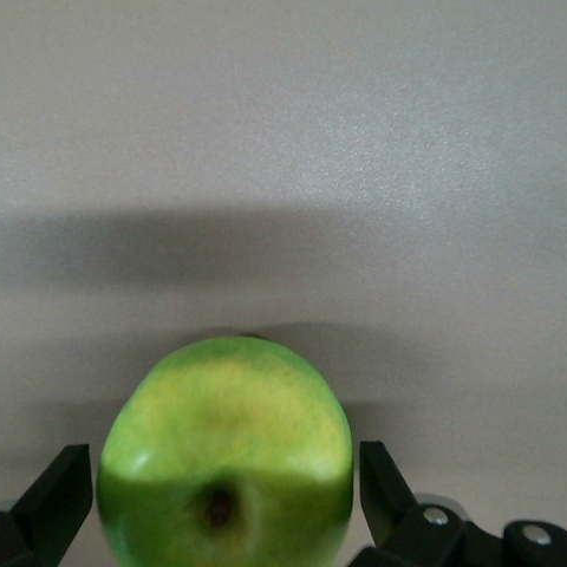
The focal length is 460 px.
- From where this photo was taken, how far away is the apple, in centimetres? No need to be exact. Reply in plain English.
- Roughly 12cm from the viewpoint.
